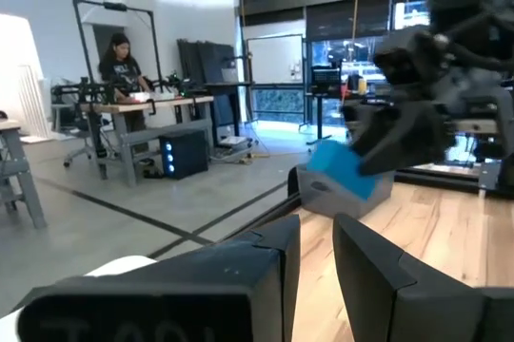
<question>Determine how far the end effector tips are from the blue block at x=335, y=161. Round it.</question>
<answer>16 cm.</answer>
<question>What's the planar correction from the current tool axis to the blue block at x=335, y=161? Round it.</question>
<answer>Right: 3 cm, down: 2 cm.</answer>
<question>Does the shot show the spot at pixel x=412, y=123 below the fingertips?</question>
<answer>No.</answer>
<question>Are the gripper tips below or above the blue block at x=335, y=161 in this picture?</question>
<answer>Below.</answer>
